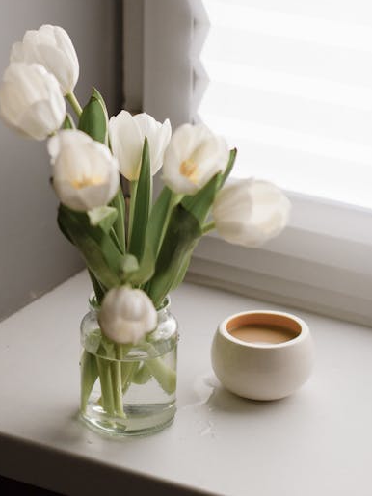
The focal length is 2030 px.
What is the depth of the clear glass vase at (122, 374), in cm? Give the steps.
Edges: (94, 297), (94, 430)
Physical size: about 10.5 cm
Size in pixels = 430 - 297 = 133 px
Depth = focal length * physical size / size in pixels = 2030 * 10.5 / 133 = 160.3 cm
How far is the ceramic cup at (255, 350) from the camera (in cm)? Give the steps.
Edges: (210, 356), (313, 356)
Physical size: about 8.3 cm
Size in pixels = 313 - 210 = 103 px
Depth = focal length * physical size / size in pixels = 2030 * 8.3 / 103 = 163.6 cm
